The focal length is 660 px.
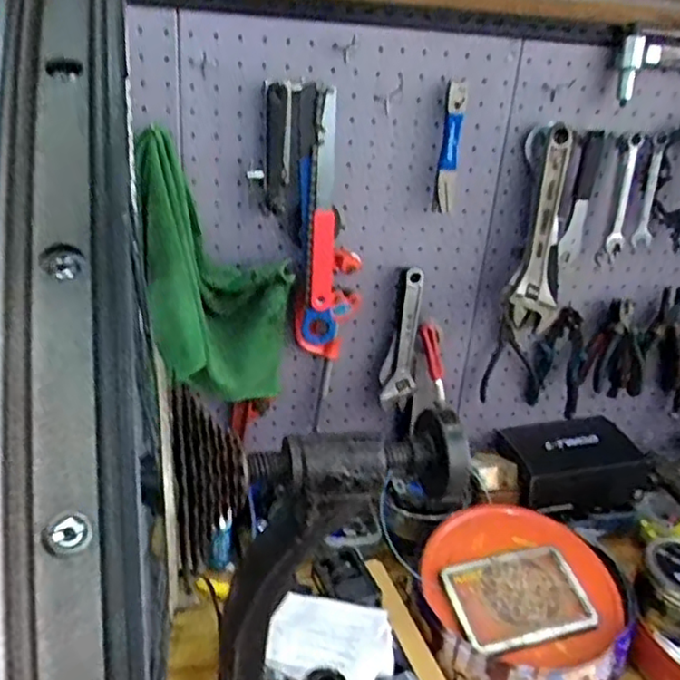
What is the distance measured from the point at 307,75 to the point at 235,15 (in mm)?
112

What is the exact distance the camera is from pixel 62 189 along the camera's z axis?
84.6 centimetres

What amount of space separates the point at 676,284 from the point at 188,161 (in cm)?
83.8

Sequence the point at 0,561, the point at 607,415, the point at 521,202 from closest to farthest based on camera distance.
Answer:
the point at 0,561 < the point at 521,202 < the point at 607,415

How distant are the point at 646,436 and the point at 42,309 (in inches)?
51.17

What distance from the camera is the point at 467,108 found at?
2.971 feet

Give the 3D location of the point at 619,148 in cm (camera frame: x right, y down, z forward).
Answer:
(38.8, -26.6, 91.7)

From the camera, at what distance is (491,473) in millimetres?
1080

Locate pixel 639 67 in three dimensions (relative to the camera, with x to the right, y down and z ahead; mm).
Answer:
(385, -350, 849)

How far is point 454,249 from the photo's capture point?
0.99m

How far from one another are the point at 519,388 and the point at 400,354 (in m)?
0.25

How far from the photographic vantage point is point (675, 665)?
854 mm

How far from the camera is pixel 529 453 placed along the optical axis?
1149 millimetres

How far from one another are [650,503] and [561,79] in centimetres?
72.2

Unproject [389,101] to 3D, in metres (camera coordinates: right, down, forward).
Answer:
(0.066, -0.317, 0.878)

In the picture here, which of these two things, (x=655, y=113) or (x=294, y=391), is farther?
(x=294, y=391)

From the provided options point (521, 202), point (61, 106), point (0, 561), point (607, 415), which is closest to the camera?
point (0, 561)

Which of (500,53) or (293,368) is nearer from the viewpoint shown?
(500,53)

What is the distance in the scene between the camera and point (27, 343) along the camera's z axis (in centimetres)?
12.6

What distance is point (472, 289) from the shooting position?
1039 millimetres

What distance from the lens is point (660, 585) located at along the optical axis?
95.3 centimetres

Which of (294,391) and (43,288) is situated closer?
(43,288)

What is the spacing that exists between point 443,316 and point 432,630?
45.7 cm
